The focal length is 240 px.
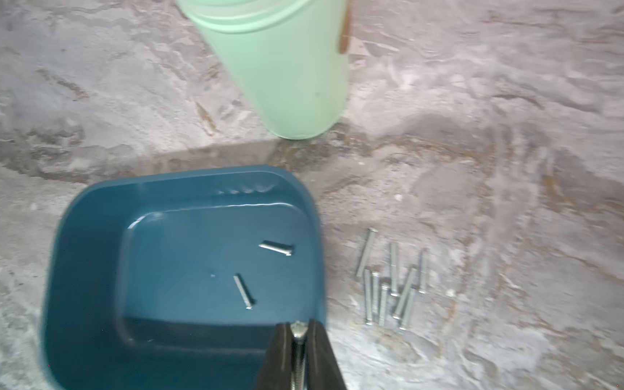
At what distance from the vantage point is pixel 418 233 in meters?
0.22

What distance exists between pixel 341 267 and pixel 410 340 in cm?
7.9

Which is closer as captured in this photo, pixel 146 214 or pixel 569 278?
pixel 569 278

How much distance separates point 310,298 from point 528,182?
21.3 cm

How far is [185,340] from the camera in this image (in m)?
0.23

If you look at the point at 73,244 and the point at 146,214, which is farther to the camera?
the point at 146,214

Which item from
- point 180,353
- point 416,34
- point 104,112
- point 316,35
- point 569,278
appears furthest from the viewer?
point 104,112

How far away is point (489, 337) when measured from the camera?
0.659ft

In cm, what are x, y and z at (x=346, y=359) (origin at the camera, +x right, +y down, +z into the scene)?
(3.0, 13.4, 21.3)

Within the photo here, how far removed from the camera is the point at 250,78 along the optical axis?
17.4cm

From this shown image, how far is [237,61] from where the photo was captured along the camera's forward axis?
15.9 centimetres

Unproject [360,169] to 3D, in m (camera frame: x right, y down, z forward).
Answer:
(0.046, -0.023, 0.244)

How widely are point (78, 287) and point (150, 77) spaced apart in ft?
0.80

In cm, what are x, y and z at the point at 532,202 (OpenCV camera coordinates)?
(18.6, 0.6, 21.5)

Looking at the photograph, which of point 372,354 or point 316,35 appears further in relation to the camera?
point 372,354

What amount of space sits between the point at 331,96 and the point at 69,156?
0.36m

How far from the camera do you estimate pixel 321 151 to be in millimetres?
254

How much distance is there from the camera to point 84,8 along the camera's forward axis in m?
0.37

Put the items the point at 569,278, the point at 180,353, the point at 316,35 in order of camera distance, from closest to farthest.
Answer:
the point at 316,35 → the point at 569,278 → the point at 180,353

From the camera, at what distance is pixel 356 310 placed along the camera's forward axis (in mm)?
220

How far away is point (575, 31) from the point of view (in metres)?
0.23

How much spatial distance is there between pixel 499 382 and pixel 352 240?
149 millimetres

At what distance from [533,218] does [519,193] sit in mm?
21
